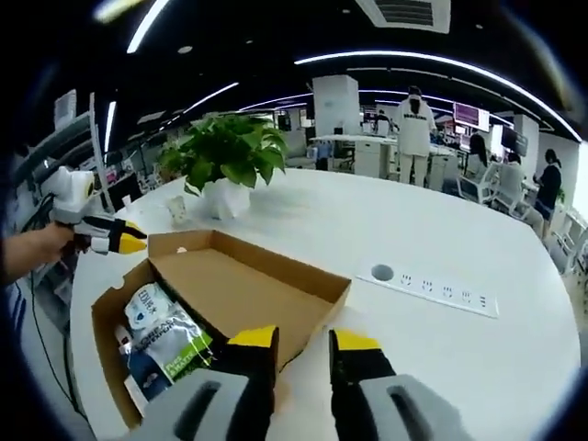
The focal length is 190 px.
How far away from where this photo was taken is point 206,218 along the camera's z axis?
571 millimetres

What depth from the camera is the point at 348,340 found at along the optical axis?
87 mm

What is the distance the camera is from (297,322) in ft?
0.659

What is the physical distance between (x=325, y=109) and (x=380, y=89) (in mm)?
2120

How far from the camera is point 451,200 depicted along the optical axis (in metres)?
0.573

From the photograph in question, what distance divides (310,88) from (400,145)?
420.5 centimetres

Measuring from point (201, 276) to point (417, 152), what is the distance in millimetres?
2556

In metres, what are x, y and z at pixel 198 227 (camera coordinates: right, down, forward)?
(-0.311, -0.032, 0.522)

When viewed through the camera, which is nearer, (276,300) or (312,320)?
(312,320)

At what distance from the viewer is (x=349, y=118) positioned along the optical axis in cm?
426.1

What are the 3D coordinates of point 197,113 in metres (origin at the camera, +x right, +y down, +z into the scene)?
(-3.571, -4.215, 4.815)

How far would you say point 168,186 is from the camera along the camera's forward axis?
113.0 cm

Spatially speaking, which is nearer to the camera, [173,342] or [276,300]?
[173,342]

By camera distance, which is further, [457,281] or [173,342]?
[457,281]

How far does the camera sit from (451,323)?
8.14 inches

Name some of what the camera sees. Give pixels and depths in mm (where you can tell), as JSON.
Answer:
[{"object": "desk", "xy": [459, 349]}, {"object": "shoe box", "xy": [221, 294], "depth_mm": 222}]

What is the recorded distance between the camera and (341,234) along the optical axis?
43.4cm

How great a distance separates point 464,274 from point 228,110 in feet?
23.105
